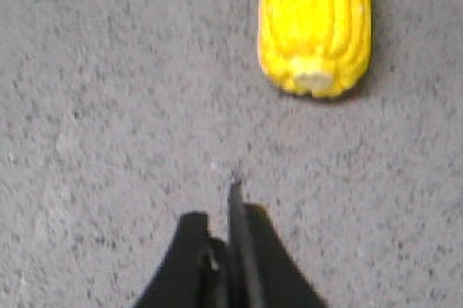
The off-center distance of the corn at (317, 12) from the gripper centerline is 4.2 cm to the right.
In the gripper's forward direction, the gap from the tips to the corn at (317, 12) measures 20.0 cm.
